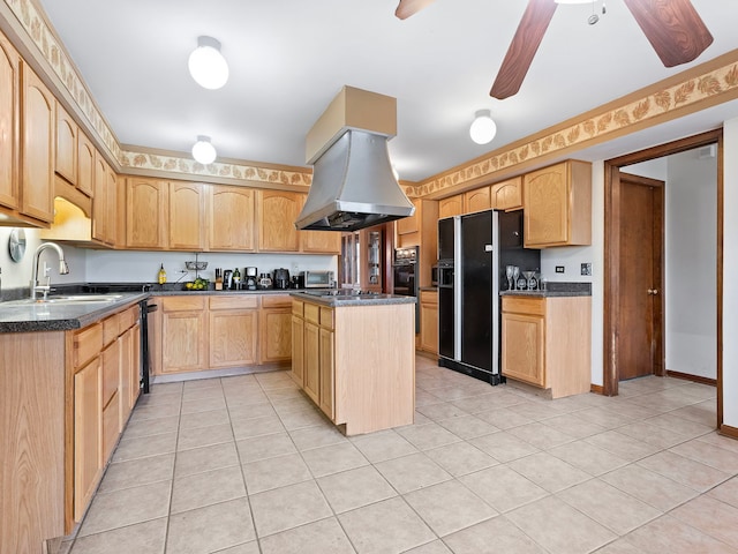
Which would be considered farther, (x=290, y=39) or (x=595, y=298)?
(x=595, y=298)

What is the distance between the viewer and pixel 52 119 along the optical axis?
6.97 feet

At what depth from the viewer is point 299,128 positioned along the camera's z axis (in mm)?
3398

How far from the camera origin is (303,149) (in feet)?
13.0

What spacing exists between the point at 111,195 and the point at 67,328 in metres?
2.70

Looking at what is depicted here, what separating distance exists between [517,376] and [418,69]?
2.75 m

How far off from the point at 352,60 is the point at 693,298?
13.2ft

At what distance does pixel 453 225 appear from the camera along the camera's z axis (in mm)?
4238

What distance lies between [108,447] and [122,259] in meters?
2.79

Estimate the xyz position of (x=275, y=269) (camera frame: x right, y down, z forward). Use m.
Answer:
(-1.19, -0.10, 4.75)

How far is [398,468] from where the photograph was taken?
2.08 meters

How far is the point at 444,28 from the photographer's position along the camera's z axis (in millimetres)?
2027

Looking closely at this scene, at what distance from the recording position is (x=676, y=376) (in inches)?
154

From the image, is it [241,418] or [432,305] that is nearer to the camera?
[241,418]

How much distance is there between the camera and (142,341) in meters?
3.23

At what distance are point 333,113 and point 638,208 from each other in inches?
131

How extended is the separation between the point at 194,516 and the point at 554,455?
6.40 feet

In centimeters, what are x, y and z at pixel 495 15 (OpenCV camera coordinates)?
(65, -134, 192)

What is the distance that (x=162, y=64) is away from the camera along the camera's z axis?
2.38 m

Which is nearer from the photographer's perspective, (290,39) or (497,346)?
(290,39)

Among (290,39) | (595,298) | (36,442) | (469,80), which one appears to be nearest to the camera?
(36,442)

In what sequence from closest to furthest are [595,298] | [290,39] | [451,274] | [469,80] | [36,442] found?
1. [36,442]
2. [290,39]
3. [469,80]
4. [595,298]
5. [451,274]

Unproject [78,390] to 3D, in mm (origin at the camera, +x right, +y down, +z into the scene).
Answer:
(-1163, 456, 1503)
